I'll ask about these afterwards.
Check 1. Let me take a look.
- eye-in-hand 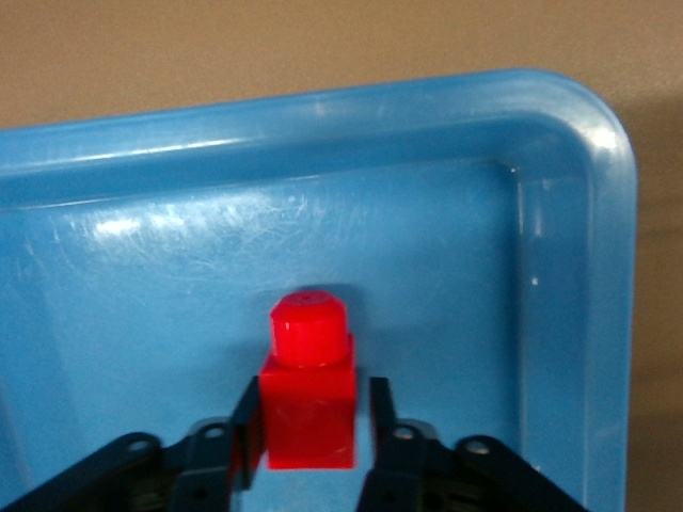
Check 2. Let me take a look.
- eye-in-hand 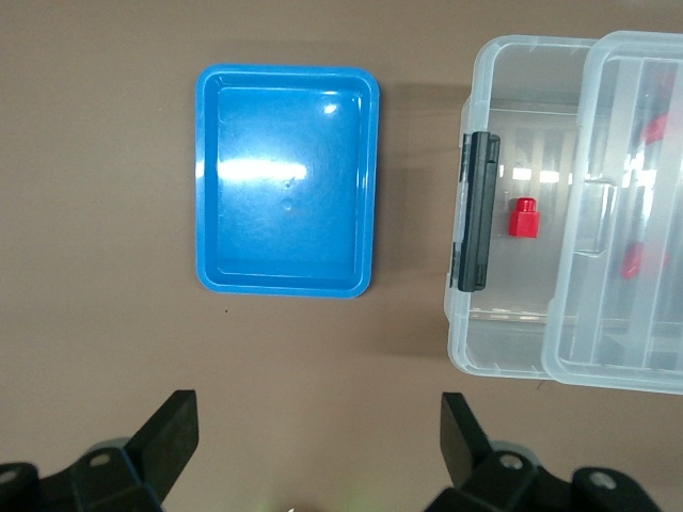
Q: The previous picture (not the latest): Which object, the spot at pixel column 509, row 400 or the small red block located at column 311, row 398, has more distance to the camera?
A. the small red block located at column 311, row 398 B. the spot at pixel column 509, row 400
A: B. the spot at pixel column 509, row 400
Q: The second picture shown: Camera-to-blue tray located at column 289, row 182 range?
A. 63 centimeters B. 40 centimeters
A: A. 63 centimeters
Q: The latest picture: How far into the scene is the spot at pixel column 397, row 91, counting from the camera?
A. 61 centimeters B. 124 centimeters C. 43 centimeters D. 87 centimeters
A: A. 61 centimeters
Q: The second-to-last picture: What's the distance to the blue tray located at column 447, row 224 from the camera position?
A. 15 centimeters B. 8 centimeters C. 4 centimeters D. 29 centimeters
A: A. 15 centimeters
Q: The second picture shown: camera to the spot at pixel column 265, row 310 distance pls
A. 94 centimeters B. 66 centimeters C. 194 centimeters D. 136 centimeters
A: B. 66 centimeters
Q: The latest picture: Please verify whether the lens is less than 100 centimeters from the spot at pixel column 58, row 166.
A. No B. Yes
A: B. Yes
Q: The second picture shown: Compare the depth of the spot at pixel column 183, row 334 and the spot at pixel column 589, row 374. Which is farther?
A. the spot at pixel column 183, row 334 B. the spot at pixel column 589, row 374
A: A. the spot at pixel column 183, row 334
